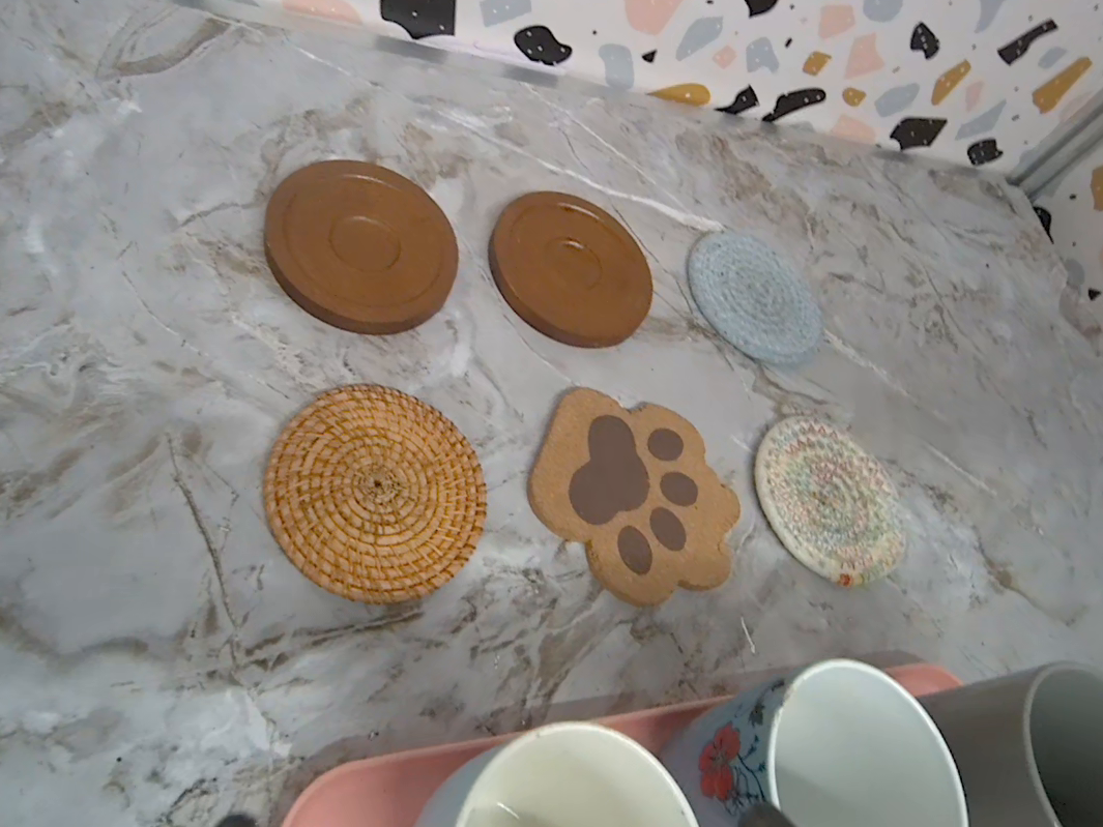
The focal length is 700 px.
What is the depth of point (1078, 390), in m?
0.583
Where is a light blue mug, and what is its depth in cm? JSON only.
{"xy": [829, 746], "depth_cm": 27.7}
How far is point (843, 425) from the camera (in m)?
0.471
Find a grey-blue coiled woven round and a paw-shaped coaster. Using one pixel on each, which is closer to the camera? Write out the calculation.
Grey-blue coiled woven round: pixel (759, 306), depth ≈ 48.4 cm
Paw-shaped coaster: pixel (628, 492), depth ≈ 38.0 cm
Compare the depths: 38.0 < 48.4
Answer: paw-shaped coaster
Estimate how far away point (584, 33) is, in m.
0.546
